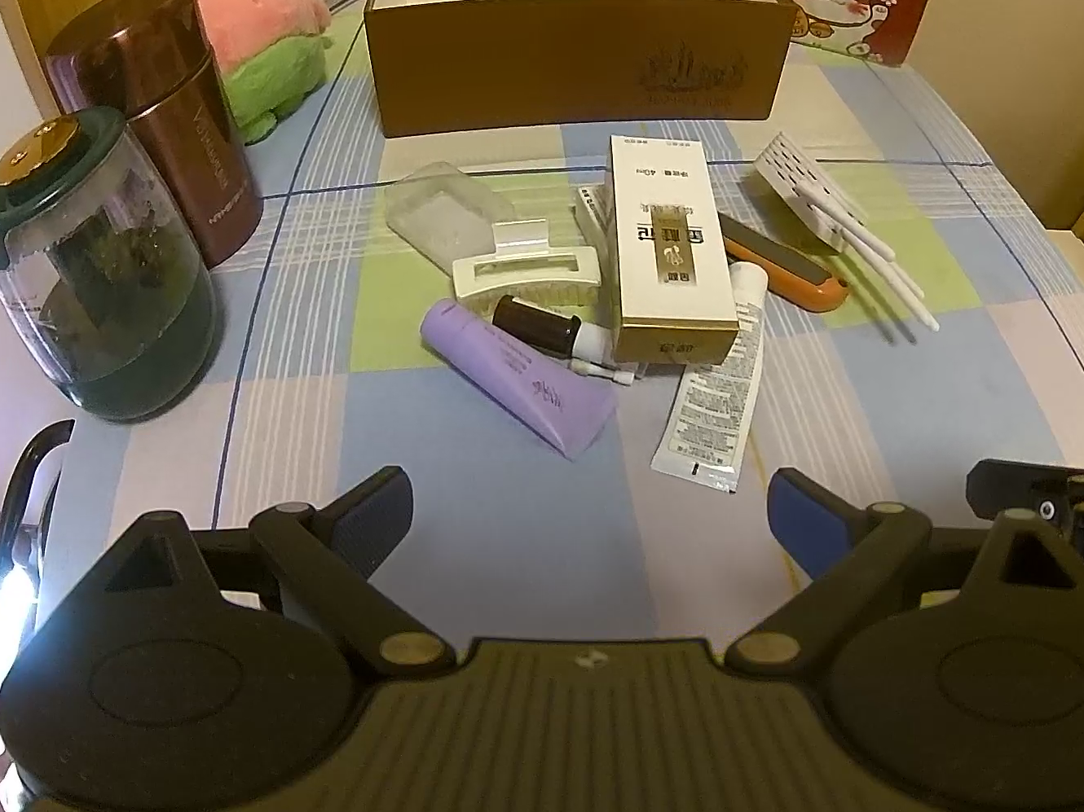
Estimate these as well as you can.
A slot cut to match the width of the brown box at [575, 46] is used for the gold carton at [669, 254]. Is the slot too narrow or too wide for it?
Options: too narrow | too wide
Answer: too wide
Which would take fewer copies to span the length of a table: the brown box at [575, 46] or the gold carton at [669, 254]?
Options: the gold carton | the brown box
Answer: the brown box
